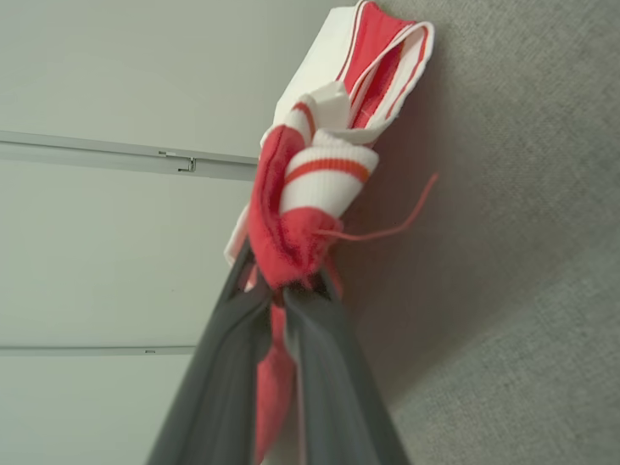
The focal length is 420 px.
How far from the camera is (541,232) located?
0.465ft

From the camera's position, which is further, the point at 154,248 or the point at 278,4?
the point at 154,248

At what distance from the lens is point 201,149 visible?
2.589 feet

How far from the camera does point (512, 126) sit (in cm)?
15.0

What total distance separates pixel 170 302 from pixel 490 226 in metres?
1.122

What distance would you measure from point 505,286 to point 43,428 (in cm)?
132.8

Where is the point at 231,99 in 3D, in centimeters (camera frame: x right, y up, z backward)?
(-13.8, 23.2, -70.8)

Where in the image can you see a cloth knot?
(315, 188)

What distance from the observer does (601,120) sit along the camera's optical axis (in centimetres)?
12.4

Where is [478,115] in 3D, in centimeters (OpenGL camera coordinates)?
(6.4, 4.4, -16.3)

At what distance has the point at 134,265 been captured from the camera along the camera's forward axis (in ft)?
3.303

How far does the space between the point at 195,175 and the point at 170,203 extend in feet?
0.331

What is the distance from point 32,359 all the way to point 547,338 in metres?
1.387

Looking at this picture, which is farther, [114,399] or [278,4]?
[114,399]

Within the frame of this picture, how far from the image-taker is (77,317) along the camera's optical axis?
1122 mm

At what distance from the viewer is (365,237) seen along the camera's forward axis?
231 mm

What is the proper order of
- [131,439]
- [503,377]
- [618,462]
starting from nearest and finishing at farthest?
1. [618,462]
2. [503,377]
3. [131,439]

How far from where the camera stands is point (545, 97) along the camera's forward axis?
5.46 inches
